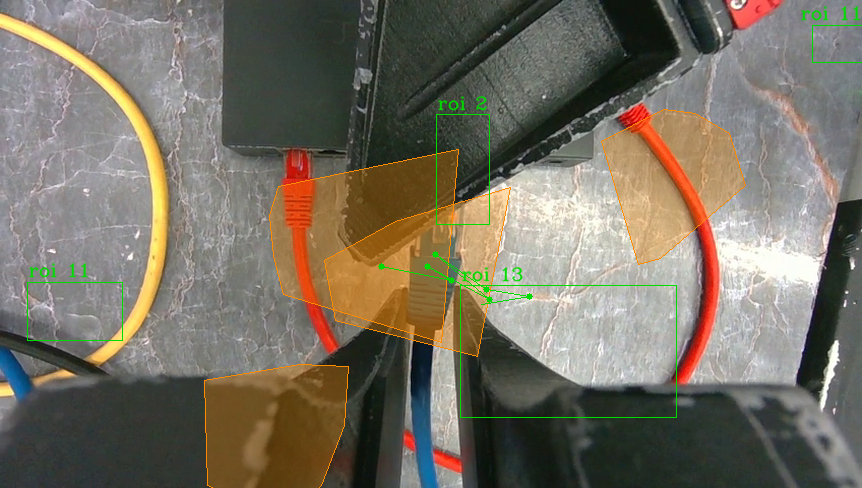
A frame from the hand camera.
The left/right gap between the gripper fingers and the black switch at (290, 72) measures 6 centimetres to the left.
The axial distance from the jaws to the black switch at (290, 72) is 9 centimetres.
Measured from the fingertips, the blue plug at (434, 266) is 3 centimetres away.
